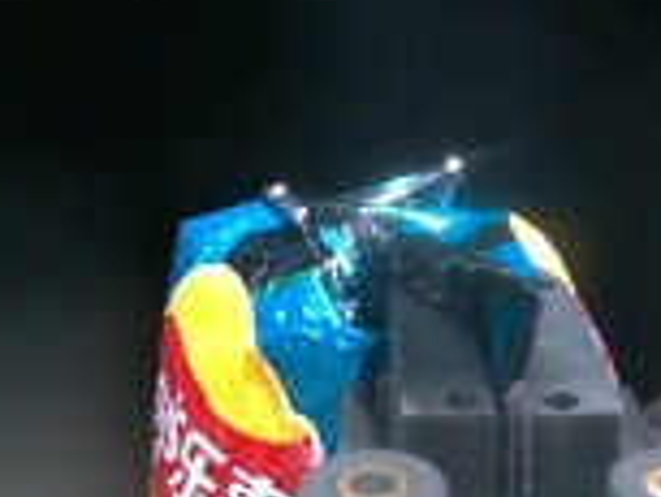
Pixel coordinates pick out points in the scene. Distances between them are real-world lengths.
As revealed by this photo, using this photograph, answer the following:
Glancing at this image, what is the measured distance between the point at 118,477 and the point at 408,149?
0.65 metres

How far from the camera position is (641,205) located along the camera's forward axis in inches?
60.19

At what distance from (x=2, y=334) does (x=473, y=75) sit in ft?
2.49

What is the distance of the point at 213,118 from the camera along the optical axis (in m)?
1.30

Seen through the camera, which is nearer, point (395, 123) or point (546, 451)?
point (546, 451)

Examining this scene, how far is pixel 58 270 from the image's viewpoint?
129.1cm

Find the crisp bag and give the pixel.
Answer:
(226,451)

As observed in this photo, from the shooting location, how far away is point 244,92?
1.30 m

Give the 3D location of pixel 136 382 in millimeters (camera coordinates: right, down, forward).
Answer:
(-277, 193, 1365)

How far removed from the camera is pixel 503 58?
1397mm

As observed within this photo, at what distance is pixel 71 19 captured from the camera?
1.22m

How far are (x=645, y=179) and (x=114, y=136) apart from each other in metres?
0.84

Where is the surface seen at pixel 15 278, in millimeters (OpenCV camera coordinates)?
(-419, 41, 1279)

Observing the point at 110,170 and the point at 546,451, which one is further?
the point at 110,170

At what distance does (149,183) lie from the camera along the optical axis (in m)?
1.29

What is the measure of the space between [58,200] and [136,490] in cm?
45.7

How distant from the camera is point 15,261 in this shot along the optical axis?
127.3 cm
